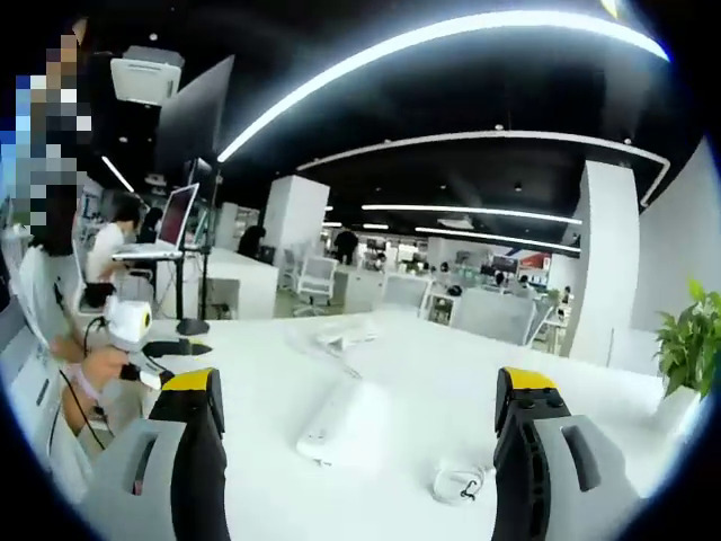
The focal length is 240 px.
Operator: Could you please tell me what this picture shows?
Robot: It shows a wide-angle view of an open-plan office, with a white table and two yellow-tipped gripper jaws in the foreground.
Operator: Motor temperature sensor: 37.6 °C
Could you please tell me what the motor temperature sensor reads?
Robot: The motor temperature sensor reads 37.6 °C.
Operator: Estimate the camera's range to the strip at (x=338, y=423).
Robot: 30.6 centimeters.
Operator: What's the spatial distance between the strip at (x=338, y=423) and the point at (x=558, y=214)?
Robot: 437.6 centimeters.
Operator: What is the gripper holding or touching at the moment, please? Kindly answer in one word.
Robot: Nothing
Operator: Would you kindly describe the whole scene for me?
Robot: A white table fills the foreground, with a few white objects on it, including a coiled cable, and a leafy green plant at the right. Behind it is a busy office with desks, chairs, screens, white pillars and several people. The ceiling is black with long, bright strip lights.
